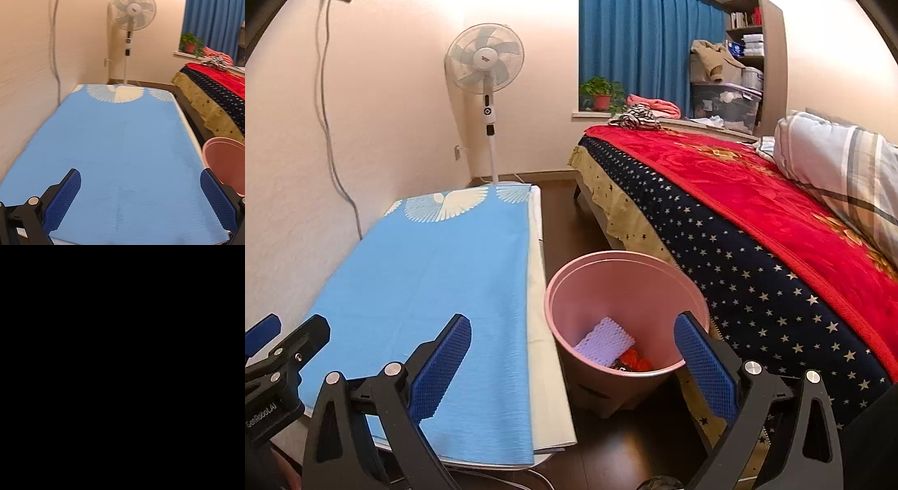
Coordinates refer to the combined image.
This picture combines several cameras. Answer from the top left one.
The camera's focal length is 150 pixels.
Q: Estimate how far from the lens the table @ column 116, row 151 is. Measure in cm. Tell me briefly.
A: 36.2 cm or so.
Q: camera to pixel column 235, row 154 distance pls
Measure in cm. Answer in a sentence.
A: It's 41.8 cm away.
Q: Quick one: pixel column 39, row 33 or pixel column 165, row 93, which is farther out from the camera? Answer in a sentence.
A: Pixel column 165, row 93 is further away.
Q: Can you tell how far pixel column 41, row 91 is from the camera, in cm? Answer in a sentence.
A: I'd estimate 41.4 cm.
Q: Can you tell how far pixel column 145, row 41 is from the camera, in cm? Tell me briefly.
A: 151.3 cm from the camera.
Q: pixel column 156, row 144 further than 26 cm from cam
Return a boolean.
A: True
